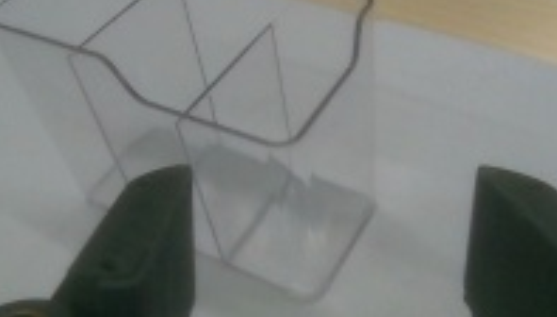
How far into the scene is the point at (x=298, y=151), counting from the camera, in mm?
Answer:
Roughly 181 mm.
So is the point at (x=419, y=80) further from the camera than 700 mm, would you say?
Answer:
no
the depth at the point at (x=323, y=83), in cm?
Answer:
Looks like 23.4 cm.
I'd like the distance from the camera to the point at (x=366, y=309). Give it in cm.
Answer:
The depth is 23.4 cm.
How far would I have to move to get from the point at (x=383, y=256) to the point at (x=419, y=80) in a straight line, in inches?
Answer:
Best guess: 4.4 in.
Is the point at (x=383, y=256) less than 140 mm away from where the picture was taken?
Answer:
no
